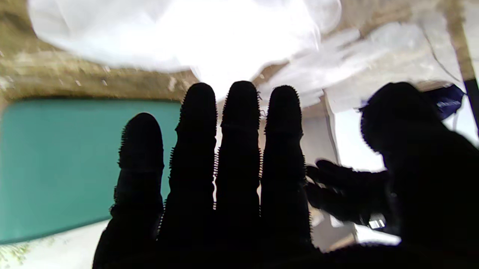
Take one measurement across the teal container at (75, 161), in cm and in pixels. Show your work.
True size ≈ 14.2 cm
Opposite edges: (90, 99), (90, 223)
Size in the image = 223 - 99 = 124 px
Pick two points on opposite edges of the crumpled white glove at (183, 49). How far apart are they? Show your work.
True size ≈ 21.2 cm
Opposite edges: (64, 49), (303, 49)
Size in the image = 303 - 64 = 239 px
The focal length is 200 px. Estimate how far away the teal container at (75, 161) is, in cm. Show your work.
Distance = focal length × true size / size in the image = 200 × 14.2 / 124 = 22.9 cm
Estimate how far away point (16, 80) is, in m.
0.182
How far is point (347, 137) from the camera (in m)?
1.149
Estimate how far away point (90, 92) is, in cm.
23.6
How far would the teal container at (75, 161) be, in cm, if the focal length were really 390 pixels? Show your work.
Distance = focal length × true size / size in the image = 390 × 14.2 / 124 = 44.7 cm
